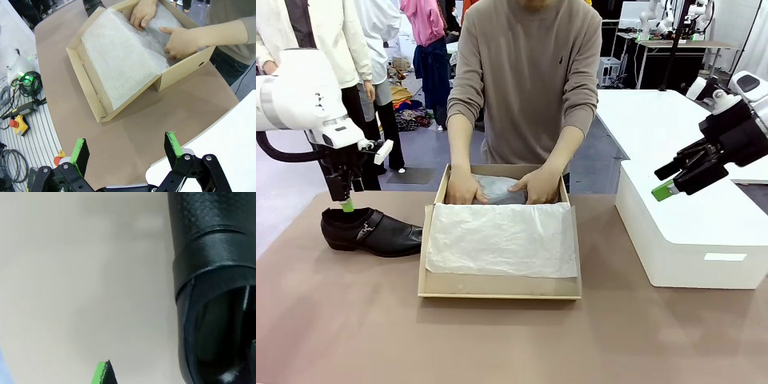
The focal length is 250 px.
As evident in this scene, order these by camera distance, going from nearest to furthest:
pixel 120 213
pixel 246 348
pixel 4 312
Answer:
pixel 246 348, pixel 120 213, pixel 4 312

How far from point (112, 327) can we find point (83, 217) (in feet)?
0.374

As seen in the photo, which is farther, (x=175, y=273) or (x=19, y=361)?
(x=19, y=361)

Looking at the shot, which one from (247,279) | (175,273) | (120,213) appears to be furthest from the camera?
(120,213)

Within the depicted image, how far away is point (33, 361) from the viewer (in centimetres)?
28.7

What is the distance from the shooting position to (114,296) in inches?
9.74

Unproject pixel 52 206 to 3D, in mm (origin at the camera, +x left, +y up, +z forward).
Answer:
(72, 76, 224)

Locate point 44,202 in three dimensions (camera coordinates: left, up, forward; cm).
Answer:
(8.0, 8.1, 22.3)

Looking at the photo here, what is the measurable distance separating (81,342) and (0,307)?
10.2cm

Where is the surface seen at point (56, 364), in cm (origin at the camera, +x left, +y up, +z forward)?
(8.7, -9.1, 28.4)

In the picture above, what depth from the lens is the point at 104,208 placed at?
0.221 meters

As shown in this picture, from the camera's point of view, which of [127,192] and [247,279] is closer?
[247,279]

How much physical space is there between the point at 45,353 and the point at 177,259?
197mm

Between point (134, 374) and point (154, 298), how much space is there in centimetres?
9.7

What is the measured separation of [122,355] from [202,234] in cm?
16.9

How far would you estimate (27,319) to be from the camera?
267 millimetres

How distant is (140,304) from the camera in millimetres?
248

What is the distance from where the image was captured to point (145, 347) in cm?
26.4

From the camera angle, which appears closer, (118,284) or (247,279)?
(247,279)

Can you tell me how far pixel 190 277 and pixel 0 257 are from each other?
0.199 metres

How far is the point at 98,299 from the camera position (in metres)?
0.250

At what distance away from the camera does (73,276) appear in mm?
244

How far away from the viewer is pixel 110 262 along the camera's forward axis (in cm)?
23.7
